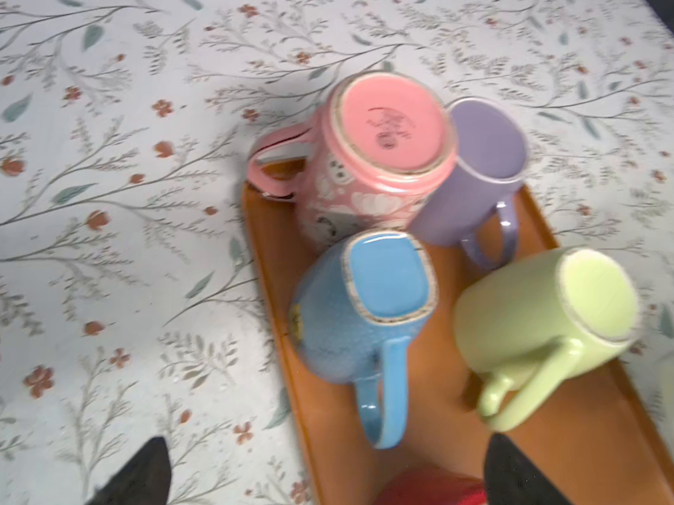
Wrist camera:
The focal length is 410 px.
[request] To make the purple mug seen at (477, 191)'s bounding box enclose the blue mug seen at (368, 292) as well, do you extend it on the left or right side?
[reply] left
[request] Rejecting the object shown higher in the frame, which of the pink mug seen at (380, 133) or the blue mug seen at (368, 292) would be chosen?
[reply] the blue mug
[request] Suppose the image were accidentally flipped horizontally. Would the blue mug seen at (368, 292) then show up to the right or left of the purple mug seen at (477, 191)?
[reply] right
